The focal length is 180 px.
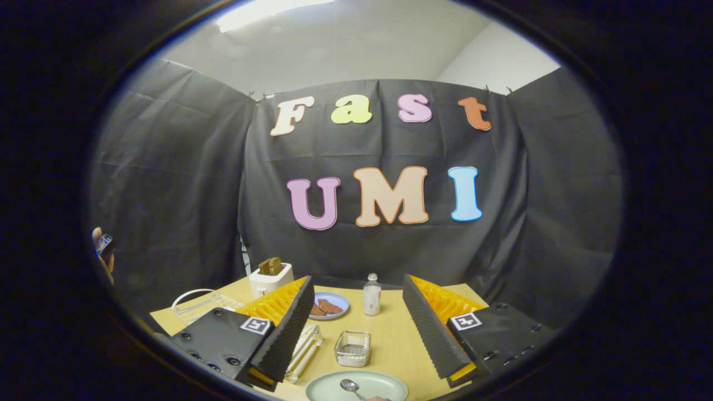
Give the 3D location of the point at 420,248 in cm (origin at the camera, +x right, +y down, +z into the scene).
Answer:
(31.0, 23.5, 87.1)

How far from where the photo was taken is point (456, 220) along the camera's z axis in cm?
83.8

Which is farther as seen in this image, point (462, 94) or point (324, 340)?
point (462, 94)

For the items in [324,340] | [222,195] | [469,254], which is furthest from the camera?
[222,195]

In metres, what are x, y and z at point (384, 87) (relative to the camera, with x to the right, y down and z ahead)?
(0.168, -0.938, 0.969)

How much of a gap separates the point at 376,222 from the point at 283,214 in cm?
55.3

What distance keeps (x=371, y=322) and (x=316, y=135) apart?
1124 millimetres

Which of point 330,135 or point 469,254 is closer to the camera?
point 469,254

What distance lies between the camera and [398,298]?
2.208 feet

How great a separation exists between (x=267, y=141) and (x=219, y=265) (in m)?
1.021

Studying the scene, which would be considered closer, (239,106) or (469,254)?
(469,254)

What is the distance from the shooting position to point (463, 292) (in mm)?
626

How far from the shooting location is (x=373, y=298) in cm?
55.5

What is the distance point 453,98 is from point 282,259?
1622 mm

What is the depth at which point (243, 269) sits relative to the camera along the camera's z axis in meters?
1.066

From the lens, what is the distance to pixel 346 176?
0.967 metres

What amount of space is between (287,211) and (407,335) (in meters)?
0.945

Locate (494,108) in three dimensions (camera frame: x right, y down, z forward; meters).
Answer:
(0.924, -0.779, 0.801)

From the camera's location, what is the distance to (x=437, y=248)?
33.32 inches

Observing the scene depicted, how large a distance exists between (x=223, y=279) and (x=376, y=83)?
6.041 feet

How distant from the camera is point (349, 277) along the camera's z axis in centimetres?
93.9

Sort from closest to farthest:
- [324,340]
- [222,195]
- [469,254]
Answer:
[324,340]
[469,254]
[222,195]

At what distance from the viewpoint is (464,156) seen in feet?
2.828
